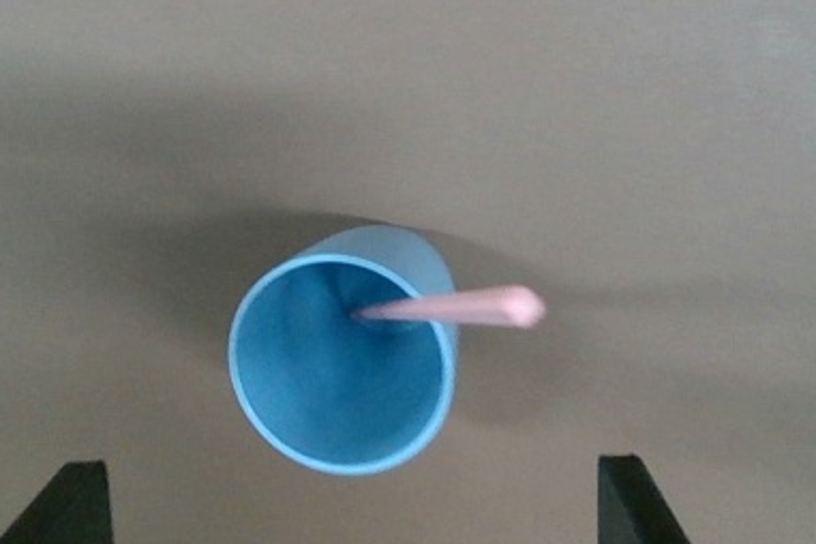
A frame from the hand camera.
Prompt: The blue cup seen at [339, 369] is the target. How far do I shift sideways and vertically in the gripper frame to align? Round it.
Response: Move the gripper 2 cm left and 5 cm down.

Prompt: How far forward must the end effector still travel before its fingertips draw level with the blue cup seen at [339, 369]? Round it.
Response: 19 cm along the approach axis.

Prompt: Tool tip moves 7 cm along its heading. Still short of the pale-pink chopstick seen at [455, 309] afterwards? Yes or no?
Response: yes

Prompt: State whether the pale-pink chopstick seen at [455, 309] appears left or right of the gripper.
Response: right

